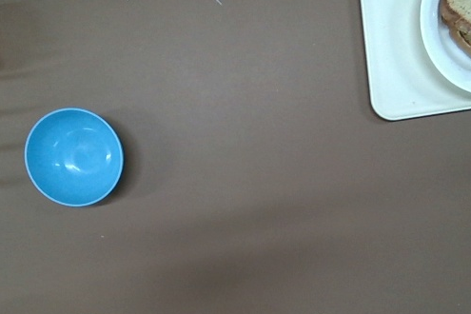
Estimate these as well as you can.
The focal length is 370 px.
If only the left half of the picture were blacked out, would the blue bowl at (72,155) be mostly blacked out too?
Yes.
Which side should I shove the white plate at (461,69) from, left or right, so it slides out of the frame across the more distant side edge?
Right.
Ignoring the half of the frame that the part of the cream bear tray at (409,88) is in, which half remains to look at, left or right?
Left.
